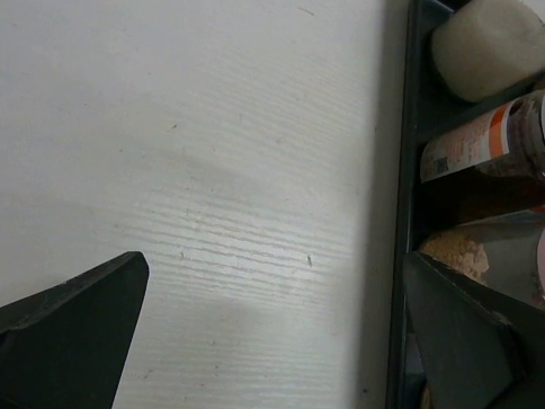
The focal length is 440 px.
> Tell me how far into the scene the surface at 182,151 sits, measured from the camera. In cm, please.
Roughly 20.8 centimetres
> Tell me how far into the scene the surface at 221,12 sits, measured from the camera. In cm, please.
Roughly 23.5 centimetres
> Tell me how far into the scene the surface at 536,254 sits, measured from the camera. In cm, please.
Roughly 18.8 centimetres
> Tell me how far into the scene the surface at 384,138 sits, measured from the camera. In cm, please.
Roughly 26.7 centimetres
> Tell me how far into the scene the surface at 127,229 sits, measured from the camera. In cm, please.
Roughly 19.0 centimetres
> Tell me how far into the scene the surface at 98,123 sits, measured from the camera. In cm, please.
Roughly 19.4 centimetres
